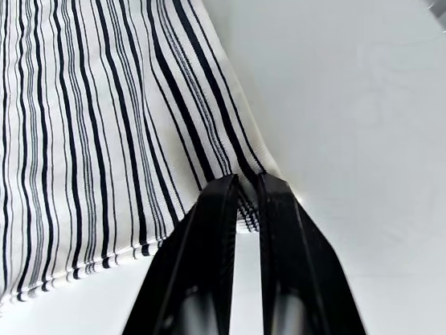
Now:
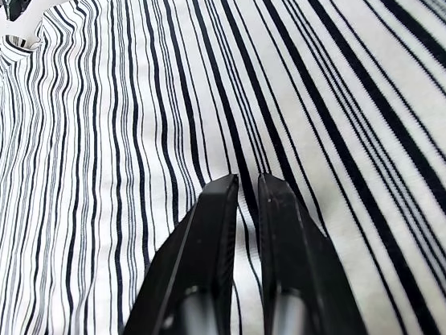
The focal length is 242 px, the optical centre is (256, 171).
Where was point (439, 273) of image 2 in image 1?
moved
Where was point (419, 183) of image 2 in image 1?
moved
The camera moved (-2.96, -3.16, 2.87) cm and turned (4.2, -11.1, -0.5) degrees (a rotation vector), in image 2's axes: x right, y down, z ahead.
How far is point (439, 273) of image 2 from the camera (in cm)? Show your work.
In image 1: it moved, so can't triangulate
Depth ≈ 7.3 cm
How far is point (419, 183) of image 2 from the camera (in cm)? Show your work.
In image 1: it moved, so can't triangulate
Depth ≈ 8.0 cm
